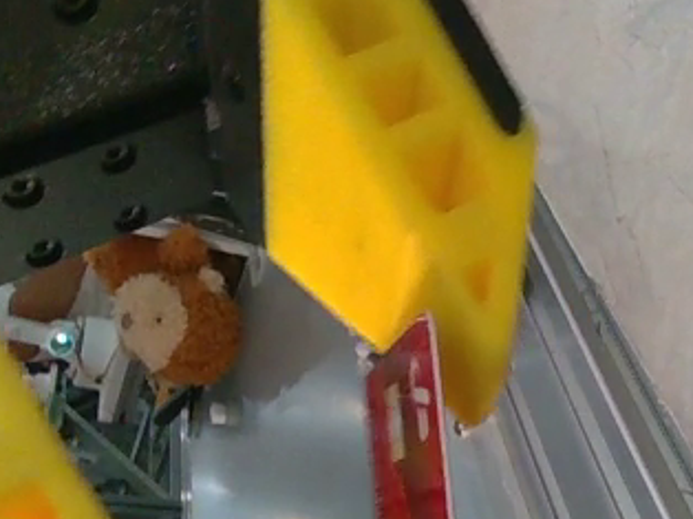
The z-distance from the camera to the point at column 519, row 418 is 329 mm.
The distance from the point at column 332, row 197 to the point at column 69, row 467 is 54 mm.
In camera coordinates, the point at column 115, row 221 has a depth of 163 mm.
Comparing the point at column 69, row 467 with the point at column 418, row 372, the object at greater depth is the point at column 418, row 372.
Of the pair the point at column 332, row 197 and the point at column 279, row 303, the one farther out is the point at column 279, row 303.
